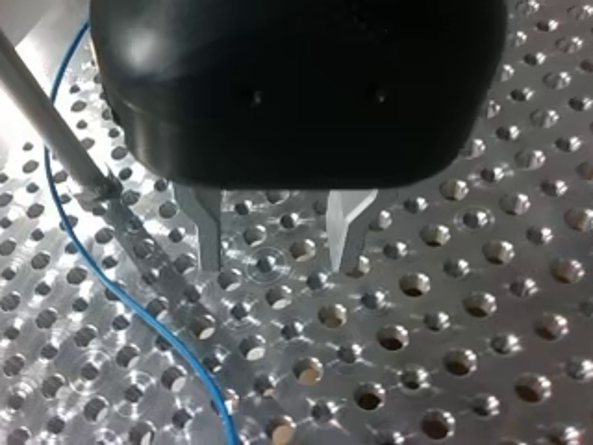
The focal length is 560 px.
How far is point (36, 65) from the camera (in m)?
0.307
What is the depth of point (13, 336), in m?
0.214
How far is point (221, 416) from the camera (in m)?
0.177
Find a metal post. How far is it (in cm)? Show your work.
Pixel: (49, 121)
Edges: (16, 103), (40, 85)
Size in the image = sqrt((40 - 16)**2 + (103 - 85)**2) = 30 px
Actual size ~ 1.0 cm
Depth = focal length * actual size / size in the image = 560 * 1.0 / 30 = 18.7 cm
